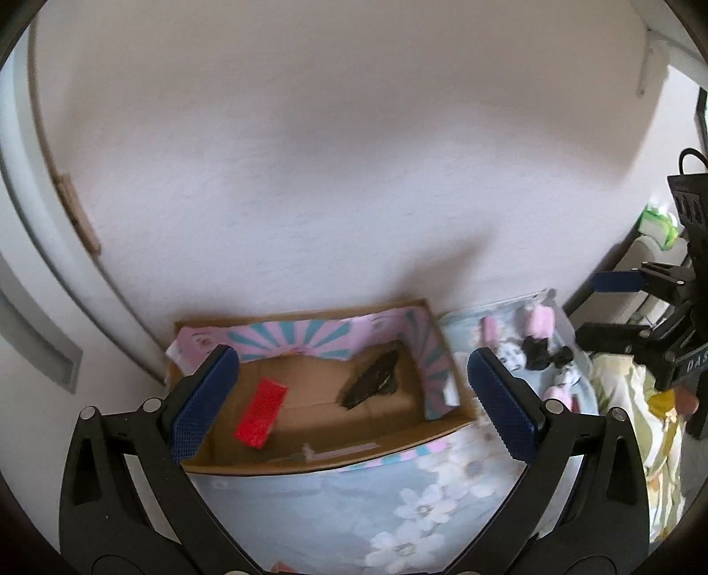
1. Who's closer to the camera, the surface at (363,427) or the surface at (208,371)?
The surface at (208,371).
2. I'm wondering how far the surface at (560,383) is from the surface at (313,404).
36.8 centimetres.
3. Work out how far the surface at (363,427) is from the surface at (208,371).
27.3 centimetres.
4. Seen from the camera, which is farther off, the surface at (535,337) or the surface at (560,383)?
The surface at (535,337).
5. What's the camera depth reading for the surface at (313,404)?
31.6 centimetres.
6. How far does the surface at (578,343) lie from the point of view of this shot?
34.4 centimetres.
7. What's the depth to the surface at (347,426)?
30.5 centimetres.
8. Give the 3D distance separating the surface at (347,426) and the surface at (578,343).
40.7 centimetres.
